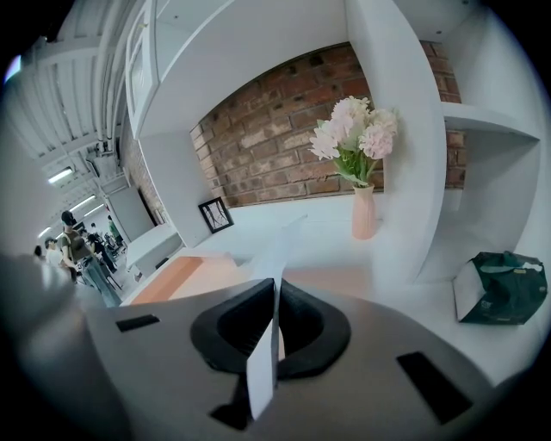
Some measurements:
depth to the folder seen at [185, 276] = 33.3 cm
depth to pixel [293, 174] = 47.0 cm
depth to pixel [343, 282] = 21.1 cm
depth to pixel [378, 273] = 19.7 cm
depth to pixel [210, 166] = 63.3 cm
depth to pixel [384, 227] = 29.5 cm
